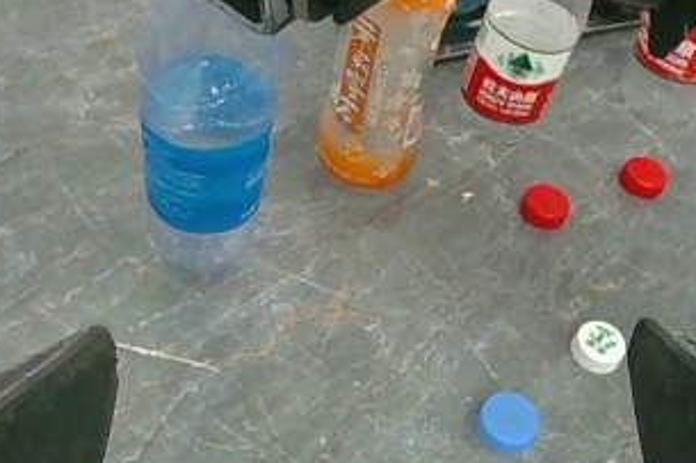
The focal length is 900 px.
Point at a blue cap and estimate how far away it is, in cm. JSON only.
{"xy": [510, 420], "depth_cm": 47.7}
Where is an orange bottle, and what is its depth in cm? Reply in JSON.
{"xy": [386, 49], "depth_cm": 48.7}
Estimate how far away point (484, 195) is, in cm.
59.9
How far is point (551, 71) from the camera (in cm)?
58.2
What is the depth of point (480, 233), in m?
0.575
